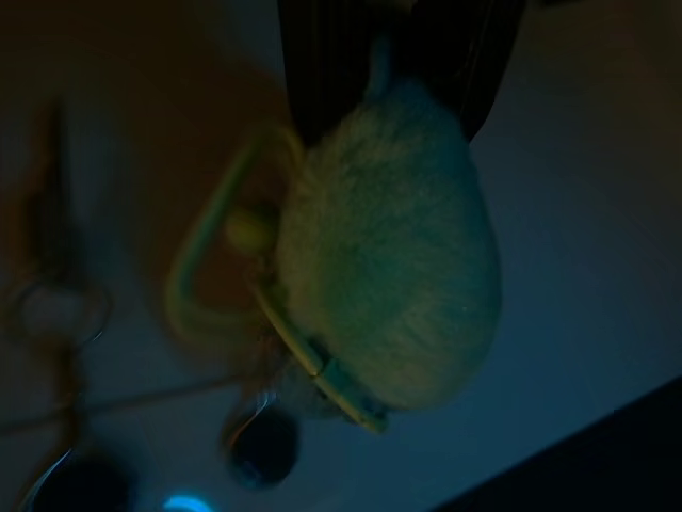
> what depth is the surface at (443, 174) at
It's 6.8 centimeters away.
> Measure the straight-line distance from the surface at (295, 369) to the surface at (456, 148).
Close to 4.9 centimeters.
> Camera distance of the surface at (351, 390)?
Estimated at 7.6 centimeters.
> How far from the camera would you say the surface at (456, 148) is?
Around 6.9 centimeters.
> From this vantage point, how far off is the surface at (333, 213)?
About 7.0 centimeters.
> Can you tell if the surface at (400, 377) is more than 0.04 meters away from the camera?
yes
